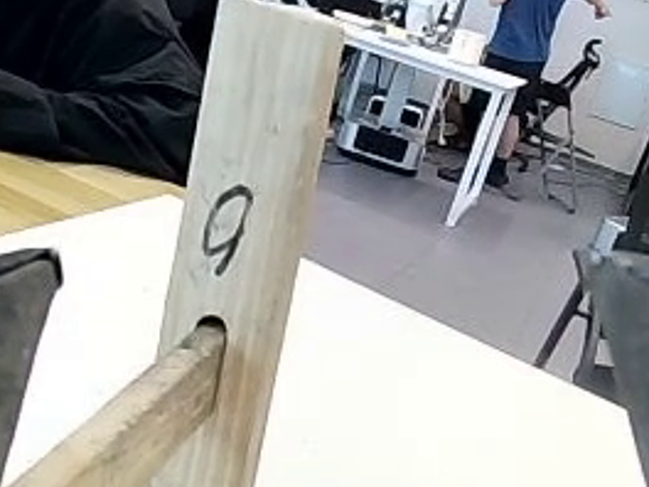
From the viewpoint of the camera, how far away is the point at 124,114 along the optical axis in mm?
761

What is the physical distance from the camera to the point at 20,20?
2.639ft

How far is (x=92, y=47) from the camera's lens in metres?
0.800

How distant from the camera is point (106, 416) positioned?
0.479ft

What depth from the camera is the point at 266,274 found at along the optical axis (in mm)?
179

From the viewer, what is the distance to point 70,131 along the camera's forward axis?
744 mm

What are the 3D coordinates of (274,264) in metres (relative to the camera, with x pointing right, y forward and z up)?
(-0.012, 0.179, -0.005)

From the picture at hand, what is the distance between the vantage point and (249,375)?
0.189 m

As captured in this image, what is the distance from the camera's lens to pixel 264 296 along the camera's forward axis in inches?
7.15

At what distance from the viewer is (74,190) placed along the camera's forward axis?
678 millimetres
